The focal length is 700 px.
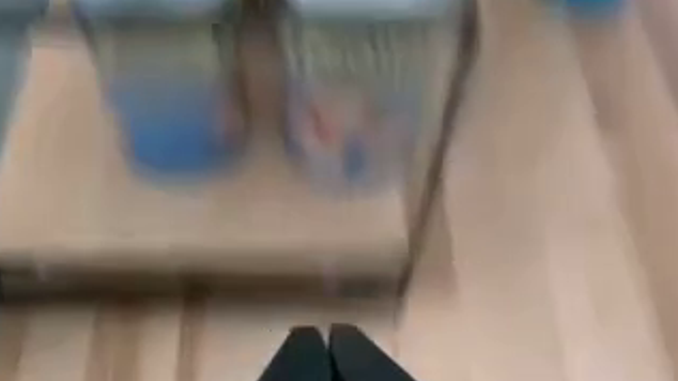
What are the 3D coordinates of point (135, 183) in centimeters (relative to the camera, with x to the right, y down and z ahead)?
(-9.6, -0.4, 31.8)

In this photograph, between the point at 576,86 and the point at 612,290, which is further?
the point at 576,86

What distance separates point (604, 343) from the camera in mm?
330

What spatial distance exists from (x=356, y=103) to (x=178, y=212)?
0.338 ft

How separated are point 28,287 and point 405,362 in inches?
7.44

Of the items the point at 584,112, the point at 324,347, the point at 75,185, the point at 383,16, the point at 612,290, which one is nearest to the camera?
the point at 324,347

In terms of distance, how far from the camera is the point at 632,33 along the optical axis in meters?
0.46

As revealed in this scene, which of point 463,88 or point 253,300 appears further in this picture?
point 463,88

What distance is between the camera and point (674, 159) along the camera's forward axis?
0.40m

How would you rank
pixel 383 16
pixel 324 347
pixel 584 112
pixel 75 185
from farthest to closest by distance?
pixel 584 112
pixel 75 185
pixel 383 16
pixel 324 347

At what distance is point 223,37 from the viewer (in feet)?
0.85

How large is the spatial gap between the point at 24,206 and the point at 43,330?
6.3cm

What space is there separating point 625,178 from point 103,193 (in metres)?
0.27

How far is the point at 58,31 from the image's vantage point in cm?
37.9

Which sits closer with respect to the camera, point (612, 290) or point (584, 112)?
point (612, 290)

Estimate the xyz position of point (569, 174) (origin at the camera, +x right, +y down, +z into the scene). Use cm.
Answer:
(12.2, -0.8, 39.2)

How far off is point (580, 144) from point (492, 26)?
105 mm

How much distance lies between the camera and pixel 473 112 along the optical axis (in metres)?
0.42

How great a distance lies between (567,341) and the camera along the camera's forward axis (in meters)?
0.33

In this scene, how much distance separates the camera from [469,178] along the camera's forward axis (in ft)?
1.27

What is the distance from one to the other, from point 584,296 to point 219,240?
0.583ft

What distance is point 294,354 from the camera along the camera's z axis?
0.09 meters

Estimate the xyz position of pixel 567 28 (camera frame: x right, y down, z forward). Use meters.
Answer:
(0.142, -0.101, 0.465)
